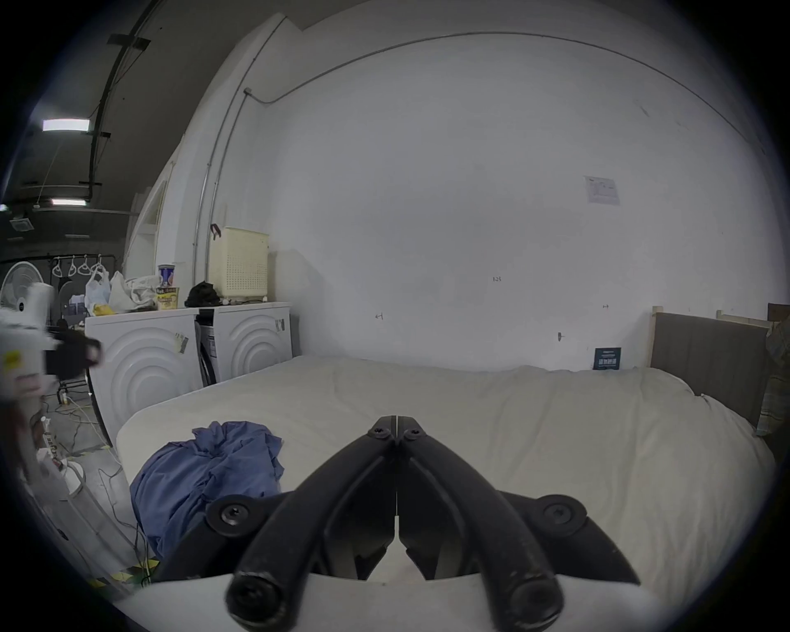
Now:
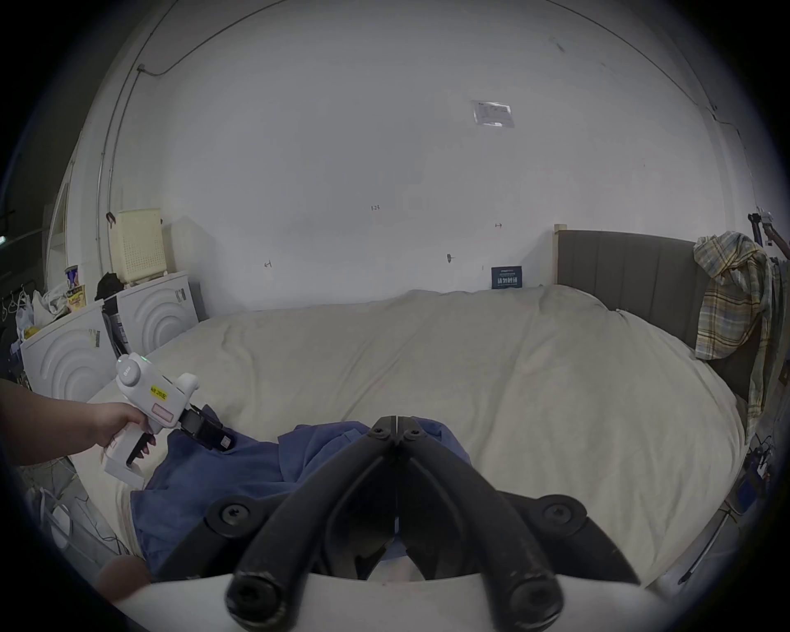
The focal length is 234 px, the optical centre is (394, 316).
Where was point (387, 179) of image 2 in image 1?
[509, 252]
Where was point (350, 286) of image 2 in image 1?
[461, 353]
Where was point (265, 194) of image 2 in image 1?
[385, 246]
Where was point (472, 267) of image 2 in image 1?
[578, 346]
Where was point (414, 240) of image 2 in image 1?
[529, 315]
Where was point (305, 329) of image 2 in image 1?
[427, 395]
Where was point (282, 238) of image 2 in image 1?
[399, 294]
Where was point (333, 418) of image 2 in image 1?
hidden
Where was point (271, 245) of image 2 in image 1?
[386, 298]
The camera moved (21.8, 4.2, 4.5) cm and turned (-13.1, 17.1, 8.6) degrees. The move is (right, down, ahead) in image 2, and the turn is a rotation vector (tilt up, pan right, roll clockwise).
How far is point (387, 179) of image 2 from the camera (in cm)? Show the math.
Match in image 1: (509, 252)
Lens distortion: too large to triangulate
Estimated depth ≈ 101.2 cm
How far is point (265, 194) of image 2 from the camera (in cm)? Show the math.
Match in image 1: (385, 246)
Lens distortion: too large to triangulate
Estimated depth ≈ 104.5 cm
